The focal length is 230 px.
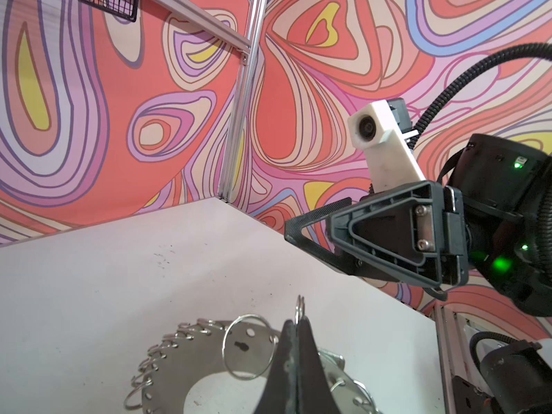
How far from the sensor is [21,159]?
17.42 inches

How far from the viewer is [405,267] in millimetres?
150

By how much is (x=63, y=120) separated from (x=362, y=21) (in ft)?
2.185

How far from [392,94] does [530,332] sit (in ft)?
1.974

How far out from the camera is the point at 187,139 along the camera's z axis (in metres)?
0.688

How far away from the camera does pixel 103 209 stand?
576 millimetres

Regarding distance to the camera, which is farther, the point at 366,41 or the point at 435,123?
the point at 366,41

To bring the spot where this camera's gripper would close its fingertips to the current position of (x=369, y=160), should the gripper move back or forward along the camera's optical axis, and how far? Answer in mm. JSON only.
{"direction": "forward", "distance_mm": 103}

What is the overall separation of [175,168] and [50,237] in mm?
298

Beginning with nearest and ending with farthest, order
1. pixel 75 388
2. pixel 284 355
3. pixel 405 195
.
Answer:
pixel 284 355 → pixel 405 195 → pixel 75 388

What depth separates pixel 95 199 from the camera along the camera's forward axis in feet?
1.822

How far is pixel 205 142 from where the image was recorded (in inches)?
29.22

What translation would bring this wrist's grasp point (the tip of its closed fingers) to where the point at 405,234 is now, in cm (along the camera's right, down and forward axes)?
(8.0, -3.2, 5.5)

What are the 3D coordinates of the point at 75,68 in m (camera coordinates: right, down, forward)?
(-0.361, -0.236, 0.449)

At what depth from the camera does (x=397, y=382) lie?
361 mm

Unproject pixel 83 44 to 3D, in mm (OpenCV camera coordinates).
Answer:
(-344, -275, 445)

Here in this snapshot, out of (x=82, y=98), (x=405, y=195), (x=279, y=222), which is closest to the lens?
(x=405, y=195)

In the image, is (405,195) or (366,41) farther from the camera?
(366,41)

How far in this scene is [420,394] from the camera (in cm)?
35.1

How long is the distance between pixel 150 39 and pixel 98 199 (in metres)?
0.352

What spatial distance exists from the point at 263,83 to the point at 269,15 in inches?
6.71

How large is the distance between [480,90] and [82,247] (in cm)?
84.2

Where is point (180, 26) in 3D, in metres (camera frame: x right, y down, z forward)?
(-0.219, -0.396, 0.556)

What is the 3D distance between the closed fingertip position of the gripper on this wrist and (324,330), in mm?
370

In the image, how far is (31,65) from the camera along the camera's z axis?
1.341 feet

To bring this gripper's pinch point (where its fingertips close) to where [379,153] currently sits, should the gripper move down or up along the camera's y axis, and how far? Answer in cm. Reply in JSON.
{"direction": "up", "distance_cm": 9.2}

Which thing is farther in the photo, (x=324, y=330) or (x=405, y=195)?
(x=324, y=330)
